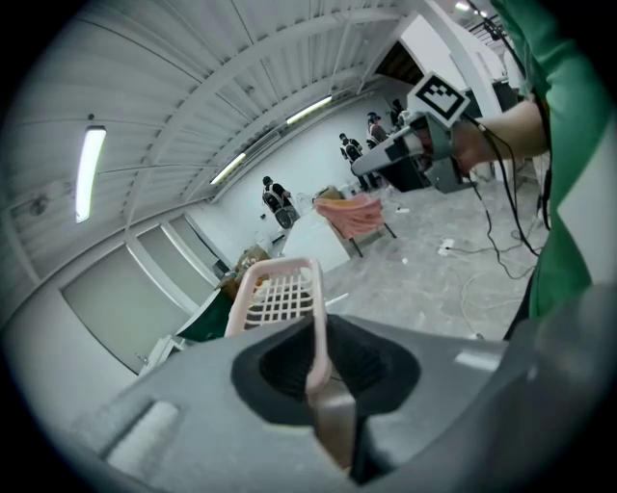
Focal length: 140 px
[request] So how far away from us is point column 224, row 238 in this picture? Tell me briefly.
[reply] Roughly 4.3 m.
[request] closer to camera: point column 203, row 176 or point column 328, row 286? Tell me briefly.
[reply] Point column 328, row 286 is nearer the lens.
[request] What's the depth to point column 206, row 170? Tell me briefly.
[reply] Around 2.8 m.
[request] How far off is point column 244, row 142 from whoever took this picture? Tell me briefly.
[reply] It's 3.2 m away.
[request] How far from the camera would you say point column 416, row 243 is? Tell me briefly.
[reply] 1.5 m.
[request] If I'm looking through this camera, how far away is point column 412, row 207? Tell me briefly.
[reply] 2.1 m, roughly.
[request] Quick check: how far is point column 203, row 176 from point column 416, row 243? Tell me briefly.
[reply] 4.4 m or so.
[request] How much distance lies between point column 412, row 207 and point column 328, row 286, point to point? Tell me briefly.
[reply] 1.8 m or so.
